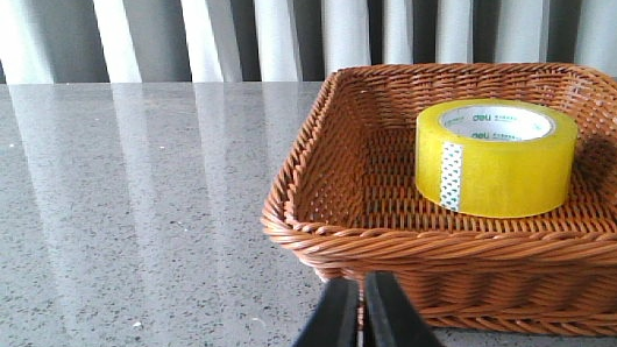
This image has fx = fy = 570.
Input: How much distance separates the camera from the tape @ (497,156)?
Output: It's about 36.4 centimetres away.
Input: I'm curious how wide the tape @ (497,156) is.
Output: 10.7 centimetres, roughly.
